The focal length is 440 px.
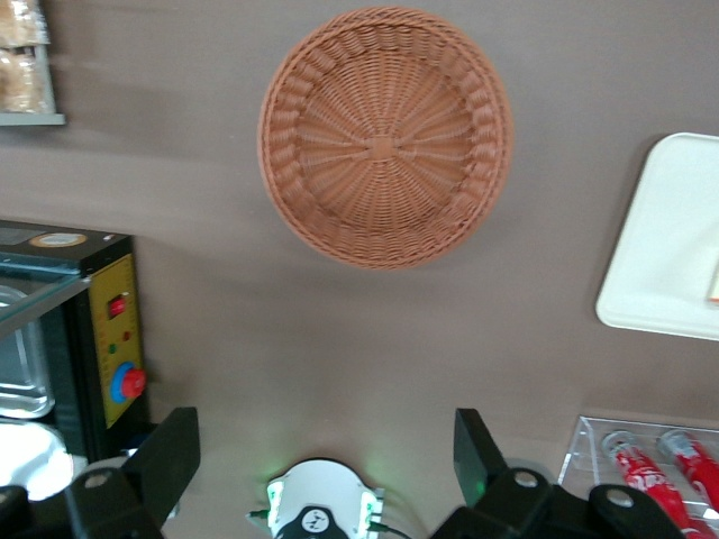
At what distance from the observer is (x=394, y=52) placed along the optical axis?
508mm

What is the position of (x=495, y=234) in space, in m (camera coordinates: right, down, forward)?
(0.181, -0.056, 0.591)

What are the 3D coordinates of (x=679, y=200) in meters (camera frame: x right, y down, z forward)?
(0.410, -0.097, 0.560)

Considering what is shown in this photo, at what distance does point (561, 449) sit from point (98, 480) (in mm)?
759

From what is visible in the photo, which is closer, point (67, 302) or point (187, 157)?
point (67, 302)

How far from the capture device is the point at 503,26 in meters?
0.50

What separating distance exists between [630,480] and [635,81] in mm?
535

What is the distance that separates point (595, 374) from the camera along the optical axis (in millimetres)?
659

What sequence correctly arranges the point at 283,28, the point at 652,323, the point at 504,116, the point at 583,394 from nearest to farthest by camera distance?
1. the point at 504,116
2. the point at 283,28
3. the point at 652,323
4. the point at 583,394

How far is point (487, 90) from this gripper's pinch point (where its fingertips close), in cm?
43.3

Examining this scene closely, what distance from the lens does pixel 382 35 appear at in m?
0.48

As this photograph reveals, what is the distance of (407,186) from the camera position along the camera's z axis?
56.4 centimetres

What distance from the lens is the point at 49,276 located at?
1.642 feet

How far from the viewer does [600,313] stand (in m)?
0.62

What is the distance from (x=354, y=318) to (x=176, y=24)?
0.44 metres

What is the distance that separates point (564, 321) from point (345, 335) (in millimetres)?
321

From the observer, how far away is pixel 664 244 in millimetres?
582

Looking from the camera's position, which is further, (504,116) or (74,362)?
(74,362)

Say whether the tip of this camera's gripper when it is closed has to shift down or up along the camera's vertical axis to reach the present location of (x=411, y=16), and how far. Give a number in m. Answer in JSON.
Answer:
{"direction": "up", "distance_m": 0.325}

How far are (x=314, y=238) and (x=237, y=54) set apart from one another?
0.796ft

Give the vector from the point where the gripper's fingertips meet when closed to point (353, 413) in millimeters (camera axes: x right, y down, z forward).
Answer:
(-3, 172, 543)

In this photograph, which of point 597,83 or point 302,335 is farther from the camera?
point 302,335

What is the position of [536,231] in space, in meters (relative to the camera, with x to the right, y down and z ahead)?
(0.235, -0.059, 0.587)

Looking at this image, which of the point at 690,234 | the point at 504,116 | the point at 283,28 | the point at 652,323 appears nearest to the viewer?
the point at 504,116

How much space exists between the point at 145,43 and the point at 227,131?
13.8cm

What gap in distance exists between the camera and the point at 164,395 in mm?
713

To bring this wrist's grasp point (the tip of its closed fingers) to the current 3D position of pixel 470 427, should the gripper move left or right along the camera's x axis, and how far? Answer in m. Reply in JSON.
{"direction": "right", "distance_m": 0.044}
